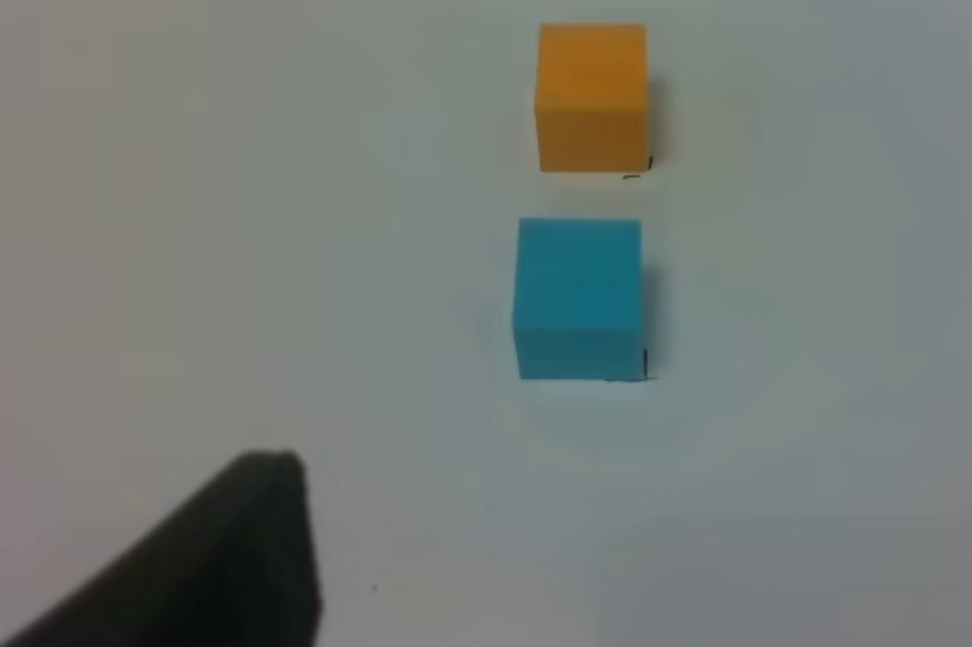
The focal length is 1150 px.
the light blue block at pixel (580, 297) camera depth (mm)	368
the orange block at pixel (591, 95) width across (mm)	41
